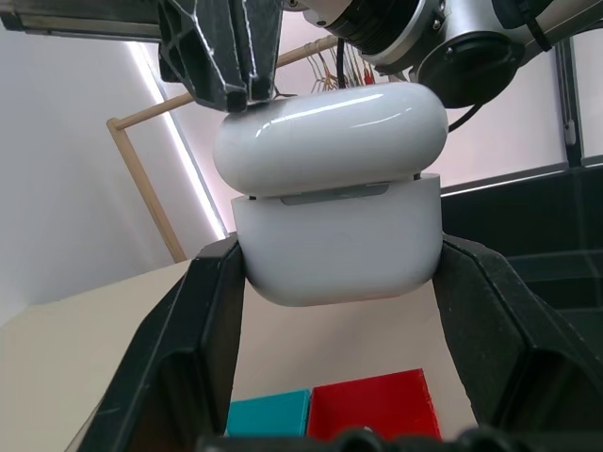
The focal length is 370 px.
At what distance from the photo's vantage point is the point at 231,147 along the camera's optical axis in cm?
7.5

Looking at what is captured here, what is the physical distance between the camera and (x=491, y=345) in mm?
67

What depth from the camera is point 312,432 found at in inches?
9.11

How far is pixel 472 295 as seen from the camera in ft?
0.240

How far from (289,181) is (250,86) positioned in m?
0.020

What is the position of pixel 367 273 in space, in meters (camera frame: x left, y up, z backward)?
(-0.015, -0.010, -0.085)

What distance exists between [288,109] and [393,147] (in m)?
0.022

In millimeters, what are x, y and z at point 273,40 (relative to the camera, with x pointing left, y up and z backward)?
(5, 36, -71)

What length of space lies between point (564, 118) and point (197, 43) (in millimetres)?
1139

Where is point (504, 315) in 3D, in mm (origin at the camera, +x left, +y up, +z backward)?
(-35, -15, -63)

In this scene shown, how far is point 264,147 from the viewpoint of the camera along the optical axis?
7.3 cm

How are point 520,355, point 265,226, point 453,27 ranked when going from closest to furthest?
point 520,355 → point 265,226 → point 453,27

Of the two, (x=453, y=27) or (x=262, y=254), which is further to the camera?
(x=453, y=27)

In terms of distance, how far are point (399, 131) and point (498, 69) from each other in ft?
0.754

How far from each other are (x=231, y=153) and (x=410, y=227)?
0.042m

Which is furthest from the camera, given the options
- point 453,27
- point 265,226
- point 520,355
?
point 453,27

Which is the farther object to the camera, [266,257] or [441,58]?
[441,58]

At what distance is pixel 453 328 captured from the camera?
3.19 inches

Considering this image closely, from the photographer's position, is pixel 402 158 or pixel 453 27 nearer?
pixel 402 158

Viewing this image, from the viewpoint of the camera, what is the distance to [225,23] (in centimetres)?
6.8

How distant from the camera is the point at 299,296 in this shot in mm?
87

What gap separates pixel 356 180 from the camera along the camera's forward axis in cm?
7.6

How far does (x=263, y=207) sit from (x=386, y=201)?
1.08 inches
